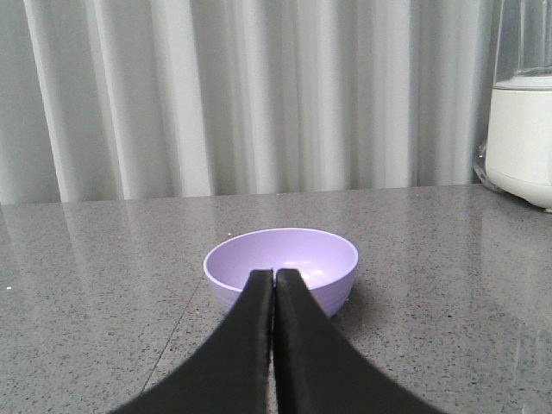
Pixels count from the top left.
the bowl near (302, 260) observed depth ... 42.6 cm
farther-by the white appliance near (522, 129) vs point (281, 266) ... 15.9 cm
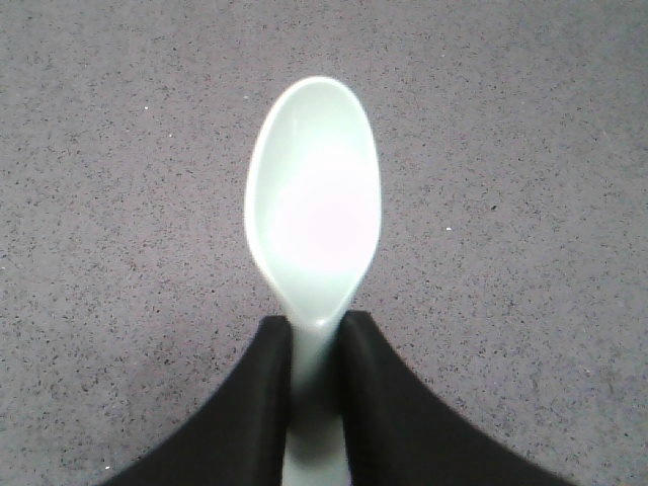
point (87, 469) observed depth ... 33.1 cm
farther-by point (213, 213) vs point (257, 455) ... 36.3 cm
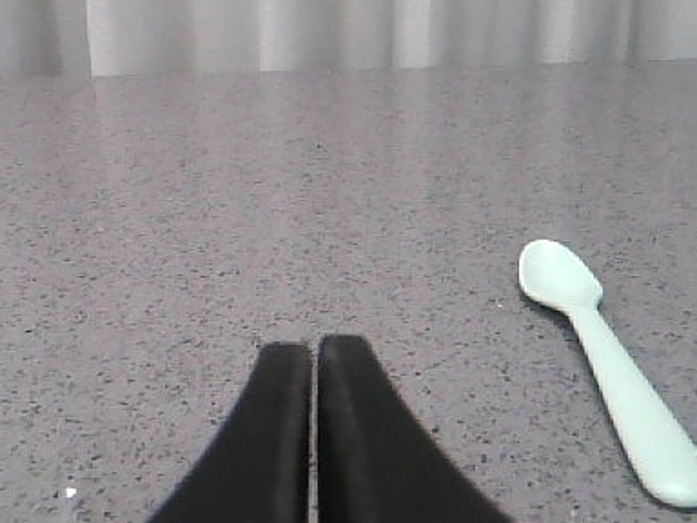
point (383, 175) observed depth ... 52.6 cm
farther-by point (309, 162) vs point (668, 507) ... 26.5 cm
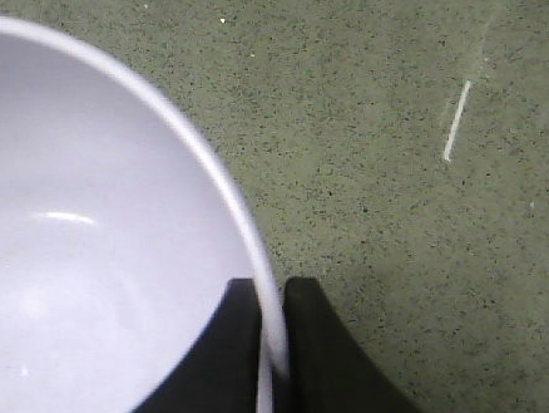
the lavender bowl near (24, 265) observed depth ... 16.6 cm
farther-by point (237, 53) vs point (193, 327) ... 35.0 cm
